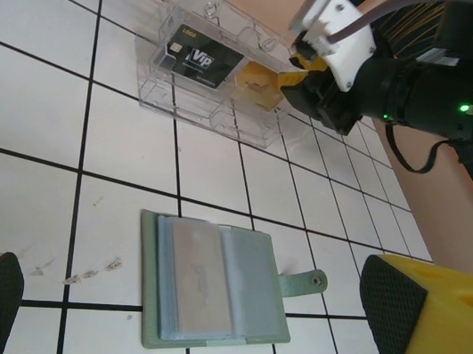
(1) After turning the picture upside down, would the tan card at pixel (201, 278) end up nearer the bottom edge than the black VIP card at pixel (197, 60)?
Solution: No
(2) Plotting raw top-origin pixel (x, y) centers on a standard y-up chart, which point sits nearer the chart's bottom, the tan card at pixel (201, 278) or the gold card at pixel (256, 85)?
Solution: The gold card
